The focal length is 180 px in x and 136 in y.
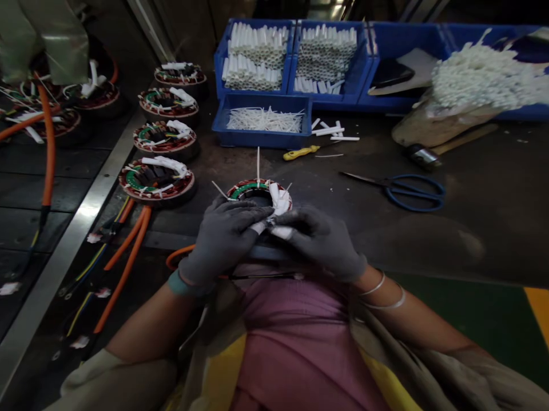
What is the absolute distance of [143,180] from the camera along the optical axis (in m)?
0.317

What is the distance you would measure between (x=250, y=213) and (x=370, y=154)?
0.345 metres

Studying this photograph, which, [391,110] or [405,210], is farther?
[391,110]

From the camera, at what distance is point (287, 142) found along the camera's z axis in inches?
14.63

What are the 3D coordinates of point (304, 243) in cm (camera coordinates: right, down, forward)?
(3.7, 6.5, 23.3)

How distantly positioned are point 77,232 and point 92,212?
5.4 centimetres

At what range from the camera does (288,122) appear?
413mm

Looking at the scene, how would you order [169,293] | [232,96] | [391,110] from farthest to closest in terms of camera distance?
1. [391,110]
2. [232,96]
3. [169,293]

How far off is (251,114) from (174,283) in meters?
0.457

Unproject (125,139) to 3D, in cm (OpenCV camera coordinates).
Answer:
(-34.9, -20.5, 39.1)

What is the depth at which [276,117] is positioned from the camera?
0.405 m

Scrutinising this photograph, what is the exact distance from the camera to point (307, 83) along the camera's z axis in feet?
1.553

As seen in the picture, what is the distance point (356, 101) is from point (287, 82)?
0.158 meters

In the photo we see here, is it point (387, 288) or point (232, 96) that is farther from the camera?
point (232, 96)

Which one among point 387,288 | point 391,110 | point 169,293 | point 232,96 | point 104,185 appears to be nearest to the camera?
point 169,293

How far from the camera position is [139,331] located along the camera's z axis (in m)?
0.214

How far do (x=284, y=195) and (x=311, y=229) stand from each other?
97mm

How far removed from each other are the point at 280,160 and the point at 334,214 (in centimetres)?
19.1

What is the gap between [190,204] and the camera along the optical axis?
13.62 inches

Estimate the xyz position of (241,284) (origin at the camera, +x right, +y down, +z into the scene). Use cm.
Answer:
(-8.1, 25.1, 42.8)

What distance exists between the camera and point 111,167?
1.200 ft

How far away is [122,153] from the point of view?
0.378 m
